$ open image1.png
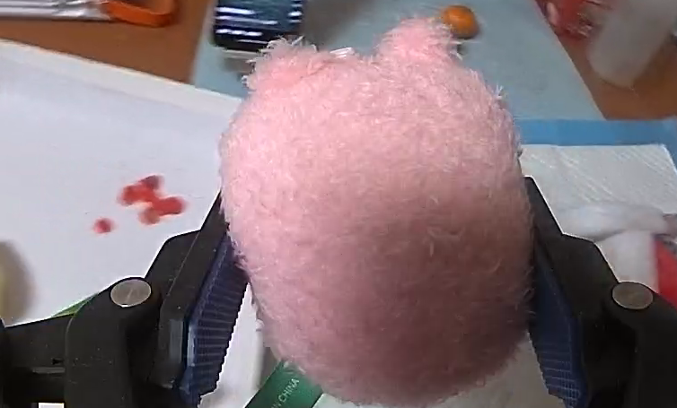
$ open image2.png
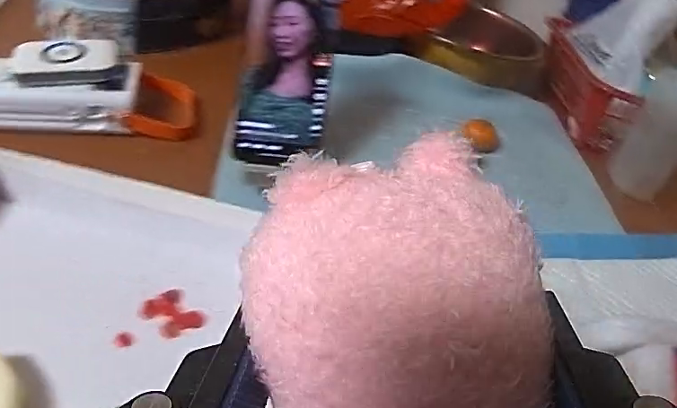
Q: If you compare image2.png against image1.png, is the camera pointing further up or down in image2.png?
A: Up
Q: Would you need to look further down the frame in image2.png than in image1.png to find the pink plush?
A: Yes
